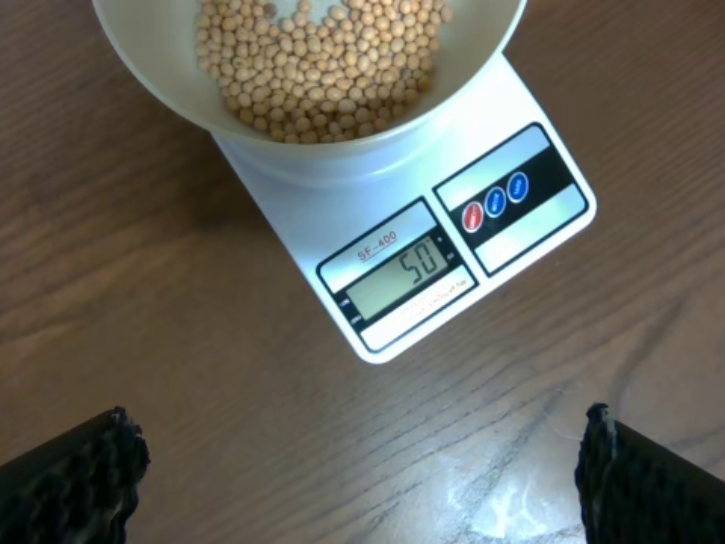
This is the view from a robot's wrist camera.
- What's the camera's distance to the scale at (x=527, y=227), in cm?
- Looks like 25.7 centimetres.
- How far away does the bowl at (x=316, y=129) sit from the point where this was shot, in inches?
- 9.0 inches, roughly.
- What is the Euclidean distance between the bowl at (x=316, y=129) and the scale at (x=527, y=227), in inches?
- I get 4.7 inches.
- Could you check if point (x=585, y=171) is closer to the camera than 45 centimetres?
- yes
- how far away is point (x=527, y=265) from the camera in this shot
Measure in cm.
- The camera is 25.8 centimetres from point (x=527, y=265).
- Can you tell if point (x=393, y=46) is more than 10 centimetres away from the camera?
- yes
